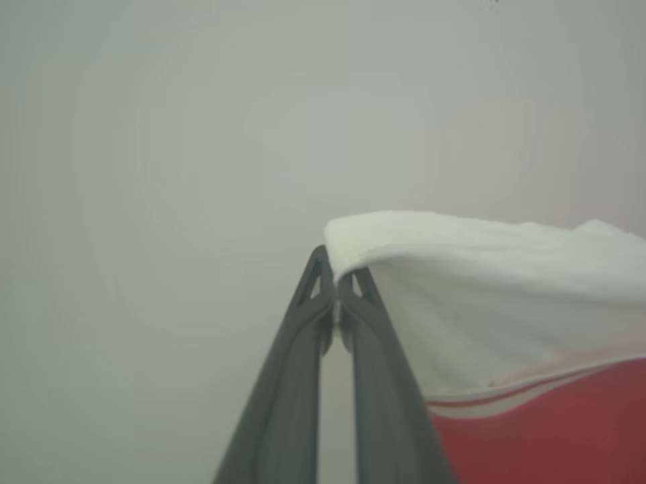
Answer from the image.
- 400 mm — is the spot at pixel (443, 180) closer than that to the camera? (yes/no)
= yes
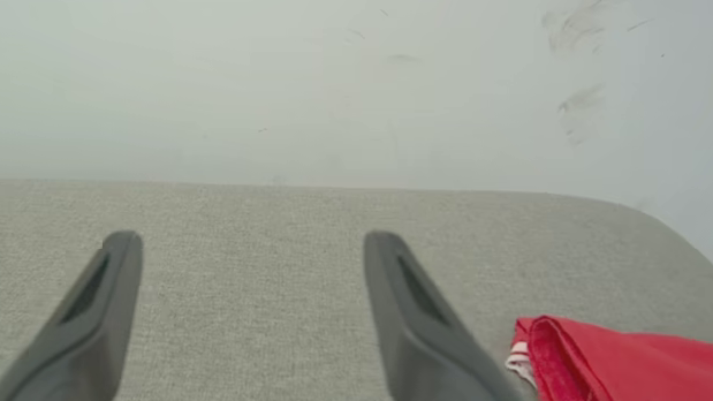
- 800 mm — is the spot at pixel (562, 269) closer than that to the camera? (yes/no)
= yes
